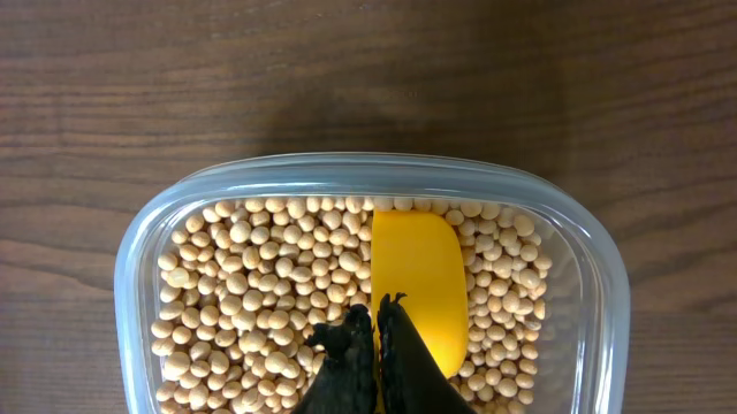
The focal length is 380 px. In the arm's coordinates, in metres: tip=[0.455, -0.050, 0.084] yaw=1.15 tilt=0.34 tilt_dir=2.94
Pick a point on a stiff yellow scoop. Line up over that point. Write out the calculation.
Stiff yellow scoop: at (416, 248)
Spot straight below the gripper: (373, 295)
Error right in the picture: about 0.015 m
Error up in the picture: about 0.019 m
Picture right, in the arm's axes = (cos(yaw), sin(yaw)) = (cos(1.15), sin(1.15)) = (0.408, 0.913)
Picture up, in the arm's axes = (-sin(yaw), cos(yaw)) = (-0.913, 0.408)
Move = error right * picture right + error up * picture up = 0.015 * (0.408, 0.913) + 0.019 * (-0.913, 0.408) = (-0.011, 0.021) m
New position = tip + move = (0.455, -0.050) + (-0.011, 0.021) = (0.444, -0.029) m
Distance to move = sqrt((-0.011)^2 + 0.021^2) = 0.024 m
Already lined up (within 0.02 m)? 0.024 >= 0.02, so no
